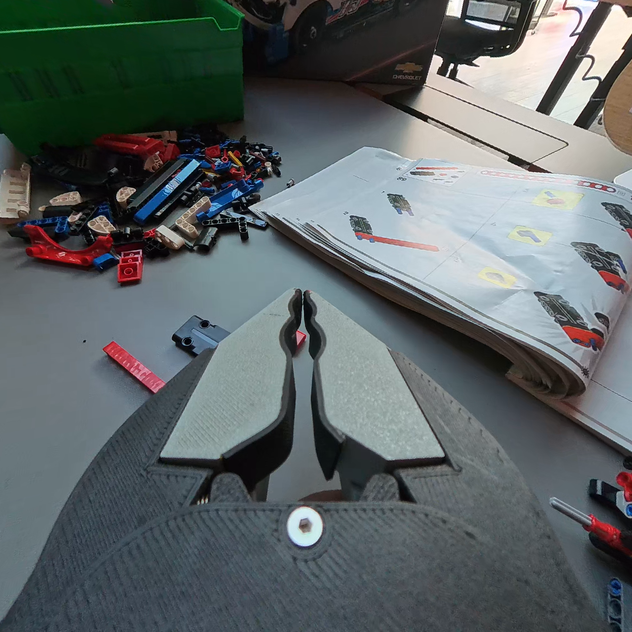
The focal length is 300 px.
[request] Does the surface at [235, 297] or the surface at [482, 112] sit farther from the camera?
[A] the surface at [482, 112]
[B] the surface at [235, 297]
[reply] A
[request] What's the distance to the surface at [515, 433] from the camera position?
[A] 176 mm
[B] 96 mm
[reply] A
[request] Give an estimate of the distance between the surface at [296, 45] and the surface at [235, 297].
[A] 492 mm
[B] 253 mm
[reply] A
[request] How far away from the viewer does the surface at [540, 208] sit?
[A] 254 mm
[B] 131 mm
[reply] A
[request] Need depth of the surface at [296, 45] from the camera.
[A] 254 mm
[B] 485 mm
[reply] B
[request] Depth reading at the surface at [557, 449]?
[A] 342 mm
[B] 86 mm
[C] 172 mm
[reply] C
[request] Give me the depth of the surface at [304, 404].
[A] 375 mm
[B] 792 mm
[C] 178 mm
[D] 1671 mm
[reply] C
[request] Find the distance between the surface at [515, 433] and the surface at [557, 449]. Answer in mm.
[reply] 22 mm
